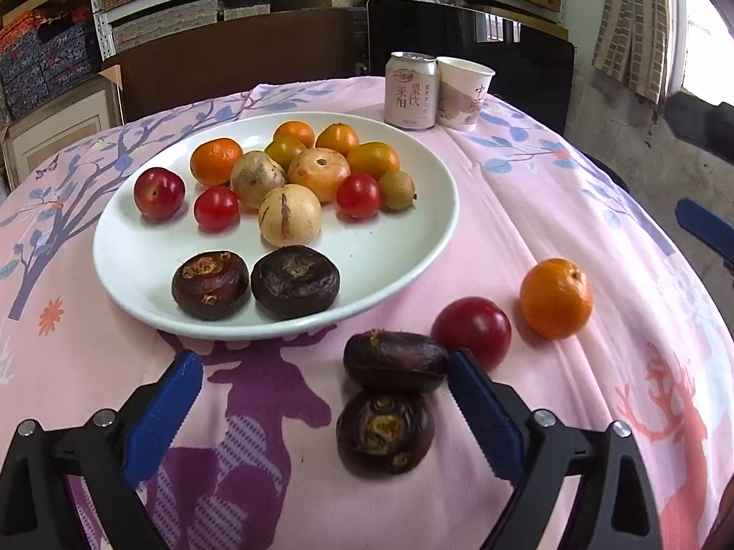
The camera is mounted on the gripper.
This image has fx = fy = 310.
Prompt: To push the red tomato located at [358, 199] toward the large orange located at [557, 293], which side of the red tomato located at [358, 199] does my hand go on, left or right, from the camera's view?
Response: left

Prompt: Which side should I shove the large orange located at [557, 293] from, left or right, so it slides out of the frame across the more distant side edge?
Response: right

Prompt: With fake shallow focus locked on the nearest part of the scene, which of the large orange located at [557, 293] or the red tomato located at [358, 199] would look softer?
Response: the red tomato

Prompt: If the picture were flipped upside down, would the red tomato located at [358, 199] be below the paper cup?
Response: no

